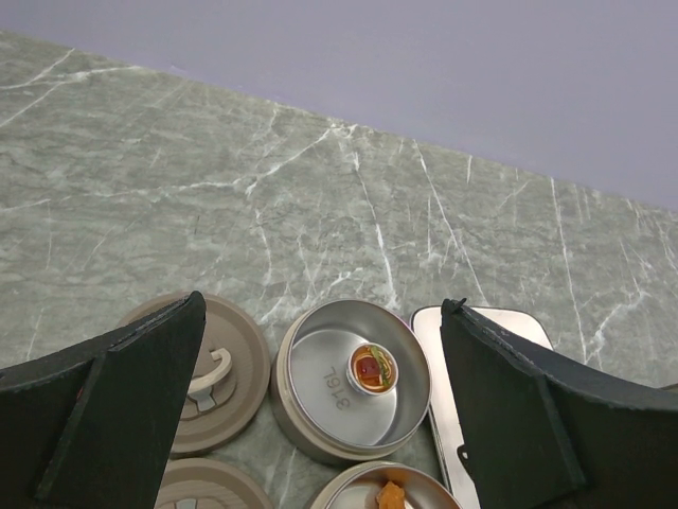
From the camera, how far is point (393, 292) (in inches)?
16.15

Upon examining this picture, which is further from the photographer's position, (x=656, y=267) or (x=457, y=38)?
(x=656, y=267)

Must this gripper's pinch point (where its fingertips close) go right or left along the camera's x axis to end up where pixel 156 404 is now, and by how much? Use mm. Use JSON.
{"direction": "left", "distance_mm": 44}

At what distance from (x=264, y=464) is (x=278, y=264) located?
16.8cm

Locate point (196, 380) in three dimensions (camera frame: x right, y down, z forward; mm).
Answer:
(-91, 79, 267)

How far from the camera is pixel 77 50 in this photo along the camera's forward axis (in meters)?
0.45

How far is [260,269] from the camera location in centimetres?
37.3

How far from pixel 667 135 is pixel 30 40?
81.8cm

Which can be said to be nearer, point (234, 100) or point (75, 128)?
point (75, 128)

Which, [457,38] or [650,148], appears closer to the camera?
[457,38]

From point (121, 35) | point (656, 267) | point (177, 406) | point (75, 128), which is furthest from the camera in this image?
point (656, 267)

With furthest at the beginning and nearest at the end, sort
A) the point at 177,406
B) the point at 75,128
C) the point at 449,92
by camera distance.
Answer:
the point at 449,92, the point at 75,128, the point at 177,406

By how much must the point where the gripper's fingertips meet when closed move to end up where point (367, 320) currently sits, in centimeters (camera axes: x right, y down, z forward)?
(3.0, 3.4, 19.0)

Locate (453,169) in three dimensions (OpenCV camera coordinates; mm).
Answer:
(158, -119, 562)

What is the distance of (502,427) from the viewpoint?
93 mm

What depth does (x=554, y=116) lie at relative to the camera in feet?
1.84

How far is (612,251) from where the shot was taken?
0.58 meters

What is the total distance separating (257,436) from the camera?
0.972 ft

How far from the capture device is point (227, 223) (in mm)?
389

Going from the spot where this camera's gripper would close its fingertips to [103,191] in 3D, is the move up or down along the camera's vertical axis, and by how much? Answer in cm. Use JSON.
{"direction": "up", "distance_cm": 7.6}

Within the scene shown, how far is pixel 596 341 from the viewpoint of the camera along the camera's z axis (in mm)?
470

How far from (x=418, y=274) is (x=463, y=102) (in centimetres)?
25.5

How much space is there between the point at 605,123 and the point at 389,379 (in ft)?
1.65

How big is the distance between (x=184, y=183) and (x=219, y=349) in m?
0.18

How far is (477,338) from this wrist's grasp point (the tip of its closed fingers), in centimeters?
5.9

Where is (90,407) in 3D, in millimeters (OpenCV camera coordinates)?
(-50, 30, 83)
